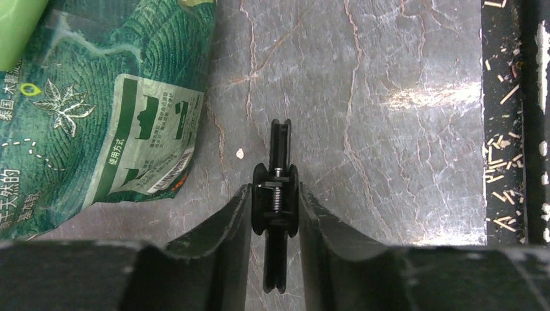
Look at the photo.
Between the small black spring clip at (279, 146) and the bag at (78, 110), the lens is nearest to the bag.
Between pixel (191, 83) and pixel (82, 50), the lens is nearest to pixel (82, 50).
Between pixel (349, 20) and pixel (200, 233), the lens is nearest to pixel (200, 233).
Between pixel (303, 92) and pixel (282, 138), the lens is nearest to pixel (282, 138).
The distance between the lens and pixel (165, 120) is 15.7 centimetres.
